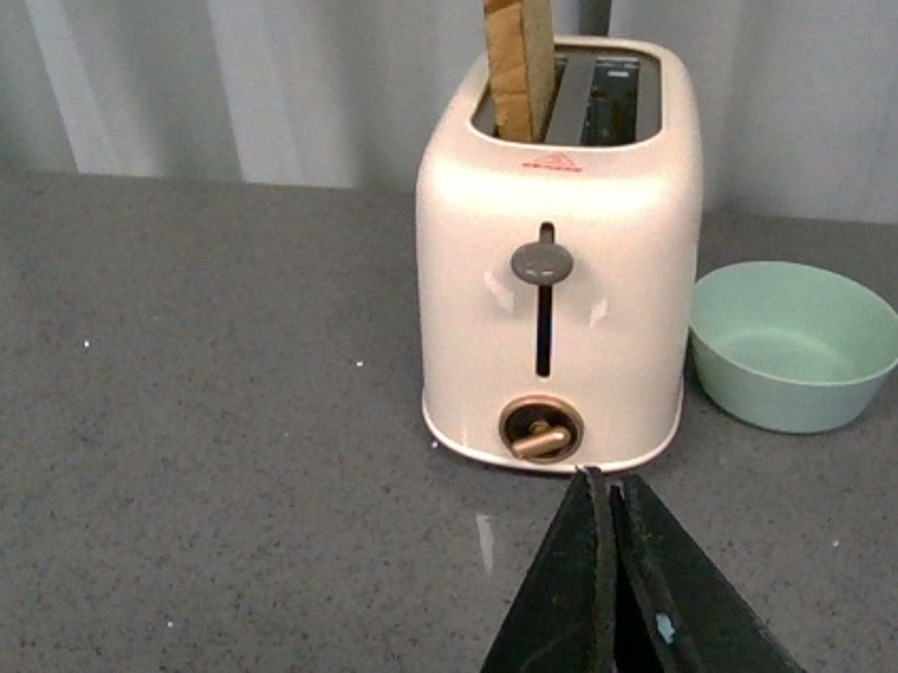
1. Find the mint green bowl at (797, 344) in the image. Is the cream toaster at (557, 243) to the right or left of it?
Left.
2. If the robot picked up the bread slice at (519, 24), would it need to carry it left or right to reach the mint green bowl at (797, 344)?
Right.
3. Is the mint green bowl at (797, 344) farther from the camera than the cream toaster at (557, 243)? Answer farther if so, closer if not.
Farther.
